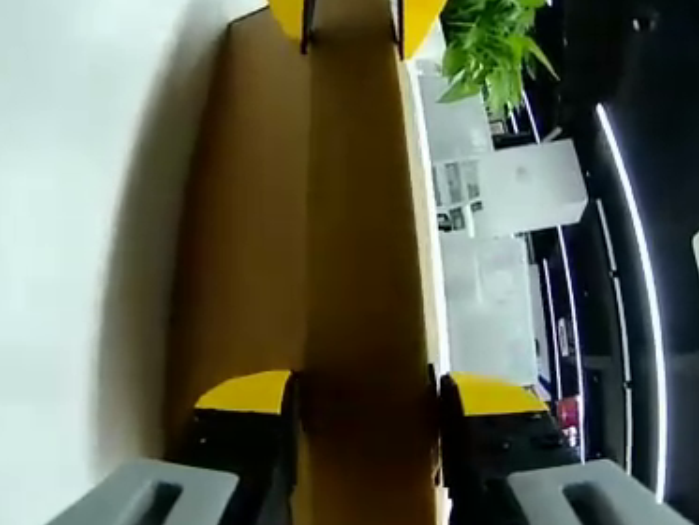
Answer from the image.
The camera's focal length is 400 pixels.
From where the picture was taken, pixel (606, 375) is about 438 centimetres away.
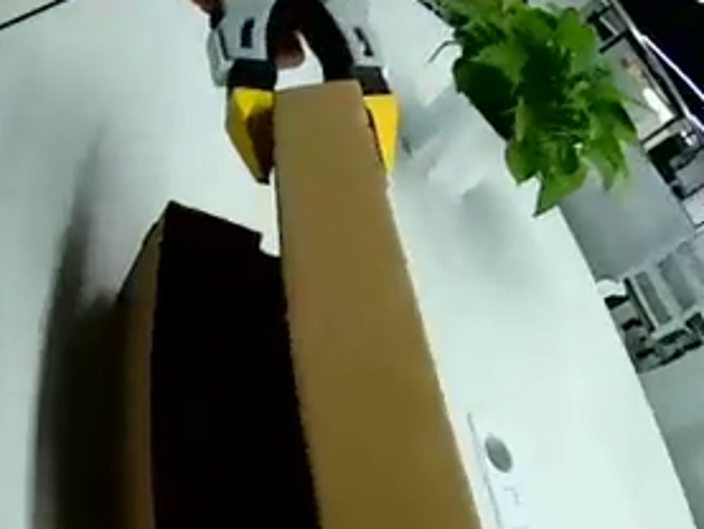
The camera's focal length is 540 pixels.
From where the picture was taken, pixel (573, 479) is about 56 centimetres away.
